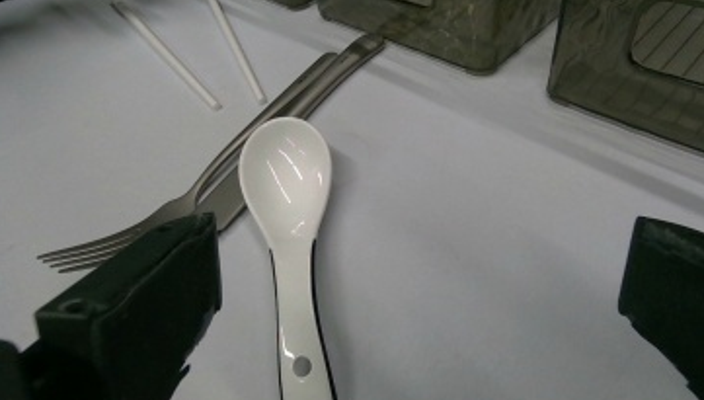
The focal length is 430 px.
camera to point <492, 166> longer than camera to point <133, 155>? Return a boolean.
False
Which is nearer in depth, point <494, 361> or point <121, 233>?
Point <494, 361>.
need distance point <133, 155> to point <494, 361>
8.6 inches.
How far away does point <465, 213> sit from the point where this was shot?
6.9 inches.
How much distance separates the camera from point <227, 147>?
9.1 inches.
